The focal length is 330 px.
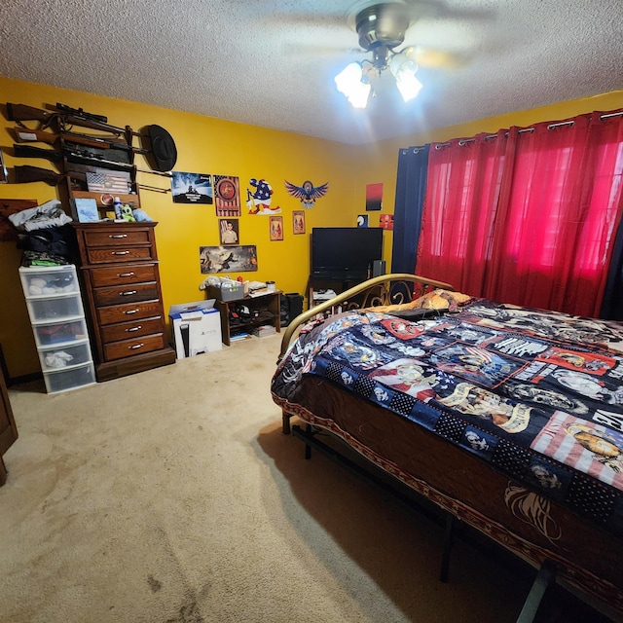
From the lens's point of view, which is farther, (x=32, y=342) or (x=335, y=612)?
(x=32, y=342)

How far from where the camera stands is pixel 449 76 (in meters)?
2.24

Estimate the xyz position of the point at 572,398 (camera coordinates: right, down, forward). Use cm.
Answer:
(93, 31, 116)

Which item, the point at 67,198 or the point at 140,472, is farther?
the point at 67,198

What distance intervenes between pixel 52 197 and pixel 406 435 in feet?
10.3

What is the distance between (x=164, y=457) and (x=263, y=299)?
91.9 inches

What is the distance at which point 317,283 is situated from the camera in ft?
14.0

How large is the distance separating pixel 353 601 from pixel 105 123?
353 centimetres

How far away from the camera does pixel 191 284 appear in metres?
3.48

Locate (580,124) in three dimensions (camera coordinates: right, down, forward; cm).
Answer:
(205, -143, 250)

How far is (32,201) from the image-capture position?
2549 millimetres

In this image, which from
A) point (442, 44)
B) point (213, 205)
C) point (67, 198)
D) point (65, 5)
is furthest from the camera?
point (213, 205)

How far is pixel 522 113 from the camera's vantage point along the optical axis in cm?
286

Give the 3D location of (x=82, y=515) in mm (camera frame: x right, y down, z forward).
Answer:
(-1061, 944, 1515)

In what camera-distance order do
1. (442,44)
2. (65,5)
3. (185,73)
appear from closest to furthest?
1. (65,5)
2. (442,44)
3. (185,73)

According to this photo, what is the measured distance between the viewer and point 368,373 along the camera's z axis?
137 cm

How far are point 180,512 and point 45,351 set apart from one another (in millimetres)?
1805

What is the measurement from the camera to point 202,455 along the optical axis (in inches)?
75.1

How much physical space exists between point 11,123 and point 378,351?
311 centimetres

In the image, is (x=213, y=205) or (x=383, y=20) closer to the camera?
(x=383, y=20)

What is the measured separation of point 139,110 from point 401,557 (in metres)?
3.65

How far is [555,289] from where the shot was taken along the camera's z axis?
2.79 metres

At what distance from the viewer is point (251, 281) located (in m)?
3.83
